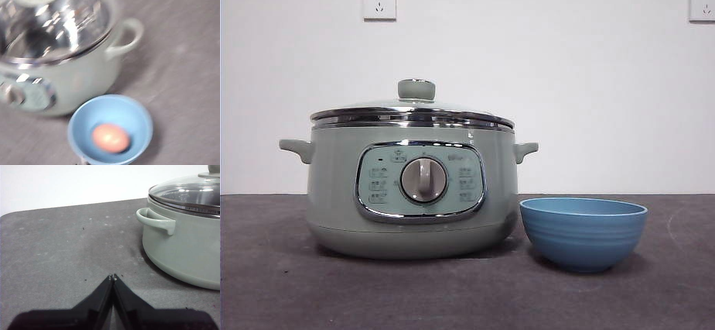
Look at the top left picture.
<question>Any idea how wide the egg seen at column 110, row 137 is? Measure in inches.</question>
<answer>2.4 in</answer>
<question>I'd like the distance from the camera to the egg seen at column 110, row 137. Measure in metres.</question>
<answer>0.391 m</answer>
